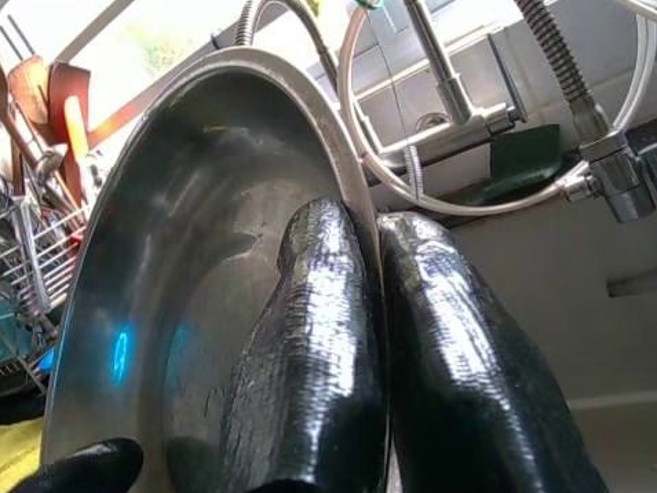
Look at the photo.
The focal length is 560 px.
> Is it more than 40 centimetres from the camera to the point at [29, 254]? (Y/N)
Y
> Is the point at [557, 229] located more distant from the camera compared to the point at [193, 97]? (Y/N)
Y
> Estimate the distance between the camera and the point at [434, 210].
49.4 centimetres
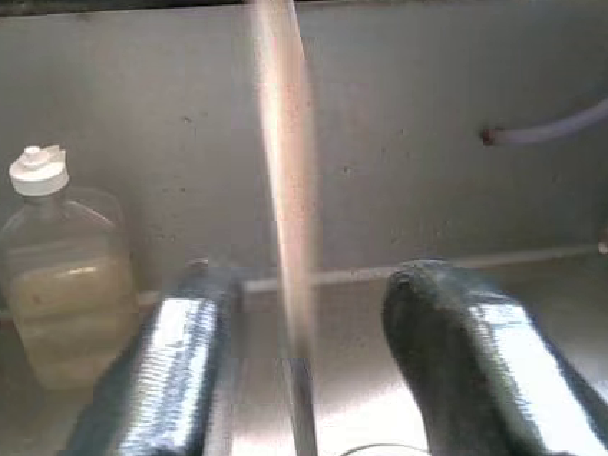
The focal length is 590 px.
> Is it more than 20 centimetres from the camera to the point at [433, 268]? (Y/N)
N
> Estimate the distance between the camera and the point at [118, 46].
33.9 centimetres
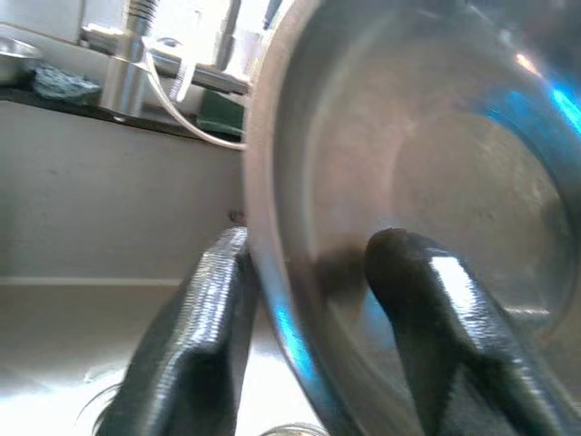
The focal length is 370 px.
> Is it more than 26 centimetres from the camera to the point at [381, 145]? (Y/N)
N
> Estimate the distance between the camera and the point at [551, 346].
12.7 centimetres
